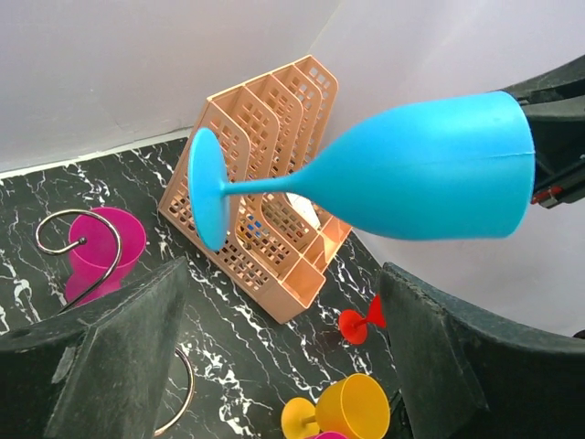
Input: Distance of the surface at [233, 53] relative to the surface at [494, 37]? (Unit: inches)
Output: About 19.7 in.
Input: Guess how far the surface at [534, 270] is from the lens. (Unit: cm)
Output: About 74.2 cm.
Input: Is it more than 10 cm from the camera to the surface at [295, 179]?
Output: Yep.
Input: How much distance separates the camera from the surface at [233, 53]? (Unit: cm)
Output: About 73.1 cm.
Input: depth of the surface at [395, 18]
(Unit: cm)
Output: About 74.9 cm.
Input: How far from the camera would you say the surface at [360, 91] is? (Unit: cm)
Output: About 84.5 cm.
